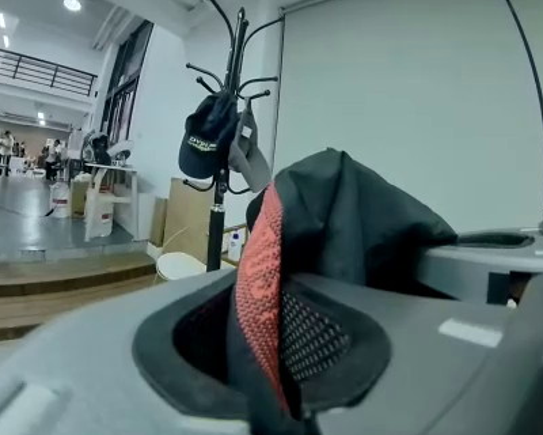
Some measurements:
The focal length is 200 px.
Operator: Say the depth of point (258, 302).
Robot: Approximately 9 cm.
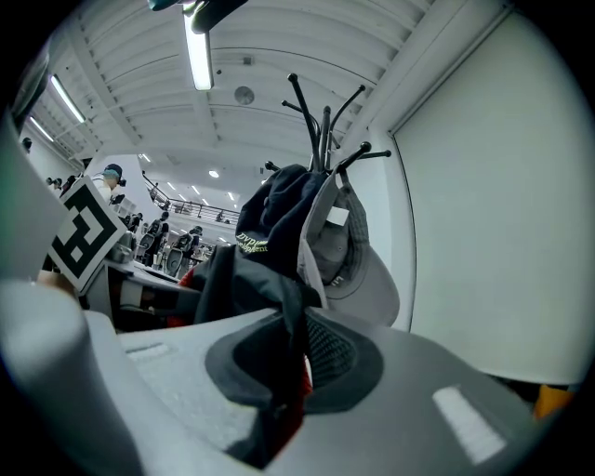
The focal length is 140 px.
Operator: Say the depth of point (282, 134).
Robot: Approximately 171 cm.
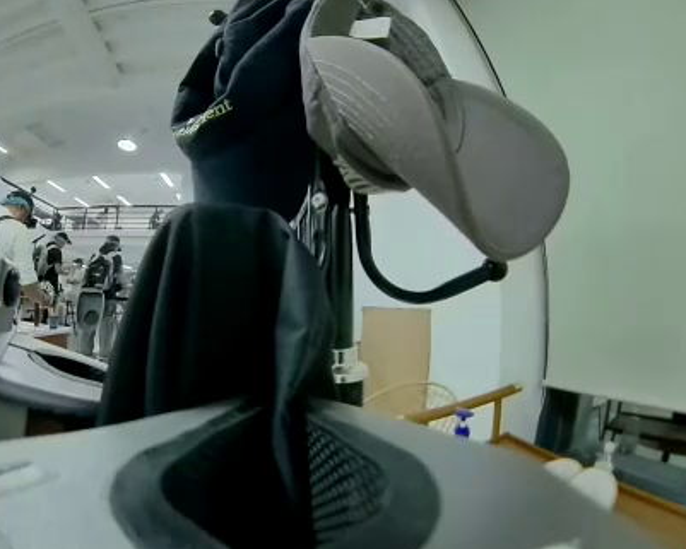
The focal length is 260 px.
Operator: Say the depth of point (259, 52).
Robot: Approximately 14 cm.
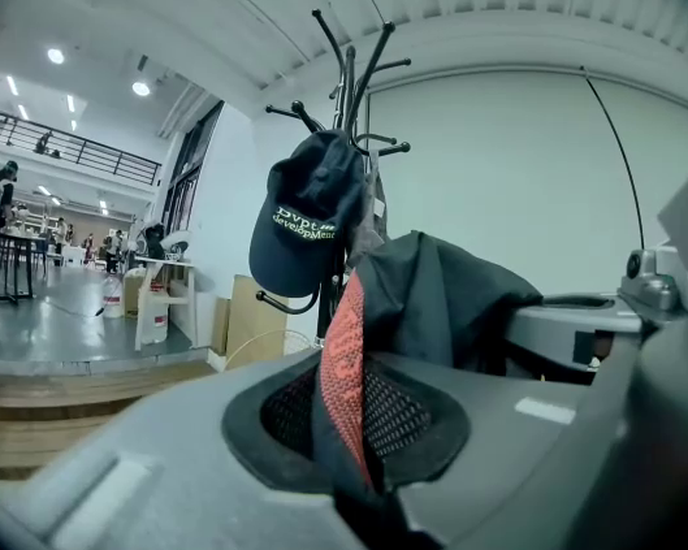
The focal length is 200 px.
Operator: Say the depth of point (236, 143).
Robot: Approximately 171 cm.
